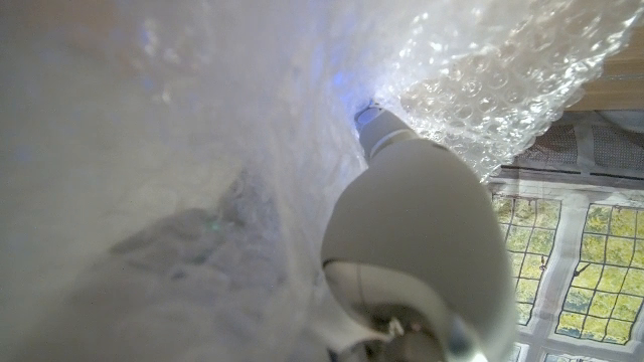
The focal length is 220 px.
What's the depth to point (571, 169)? 56.0cm
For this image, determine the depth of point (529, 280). 60.5cm
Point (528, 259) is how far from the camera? 59.5cm
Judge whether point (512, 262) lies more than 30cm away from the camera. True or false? true
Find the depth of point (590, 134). 56.0cm
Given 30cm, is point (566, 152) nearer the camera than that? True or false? false
